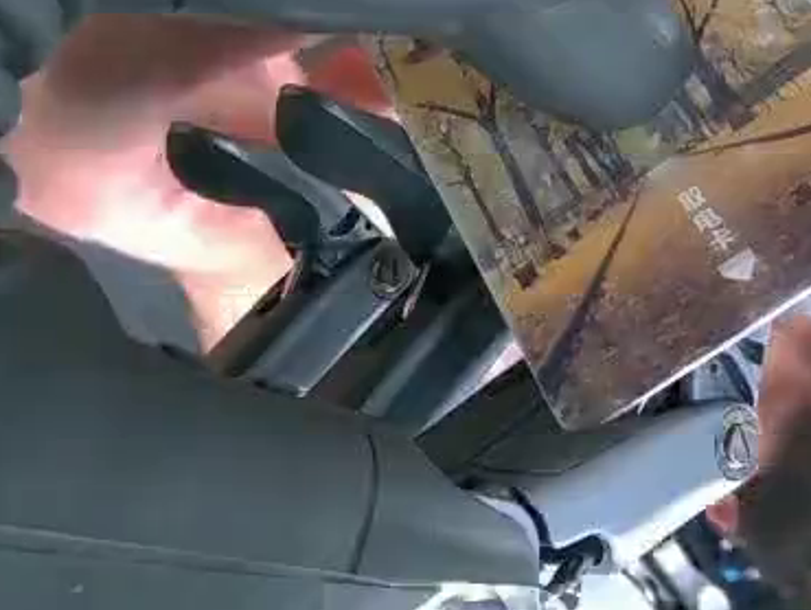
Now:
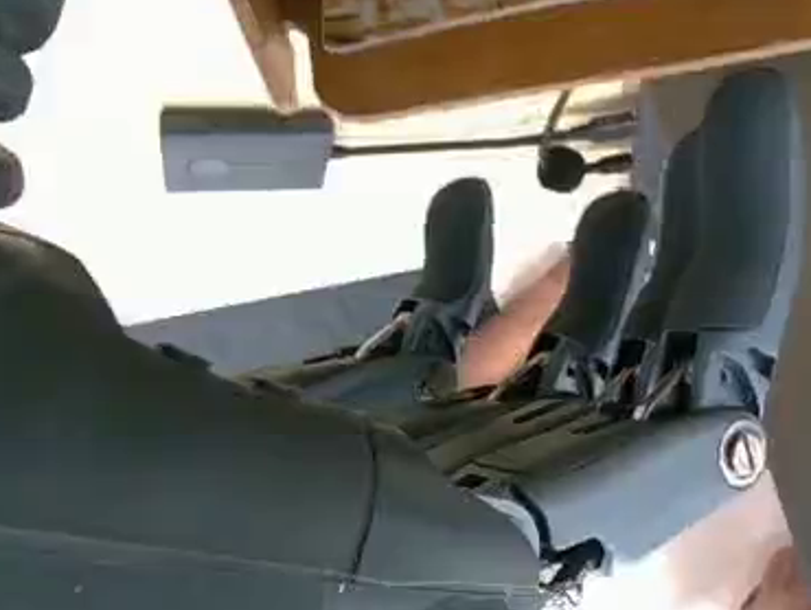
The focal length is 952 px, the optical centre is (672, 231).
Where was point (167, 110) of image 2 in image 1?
out of view
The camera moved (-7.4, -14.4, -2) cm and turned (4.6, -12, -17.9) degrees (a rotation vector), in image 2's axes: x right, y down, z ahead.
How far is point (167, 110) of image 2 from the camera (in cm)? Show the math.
In image 1: out of view, so can't triangulate
Depth ≈ 40.3 cm
